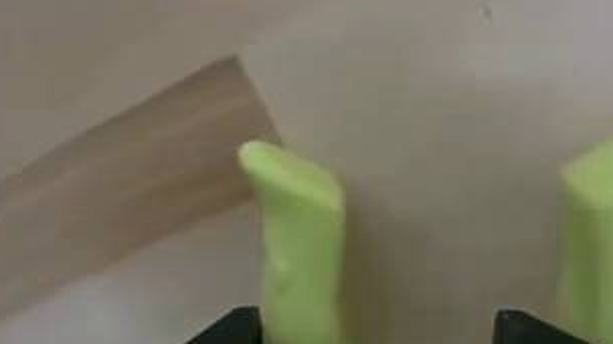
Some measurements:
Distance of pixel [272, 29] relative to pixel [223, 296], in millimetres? 46mm.
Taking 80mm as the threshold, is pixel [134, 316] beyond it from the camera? Yes.
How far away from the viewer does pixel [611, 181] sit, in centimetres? 9.8cm.
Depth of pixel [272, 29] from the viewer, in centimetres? 10.4cm.
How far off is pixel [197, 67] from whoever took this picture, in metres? 0.106m.
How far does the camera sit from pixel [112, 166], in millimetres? 111mm.
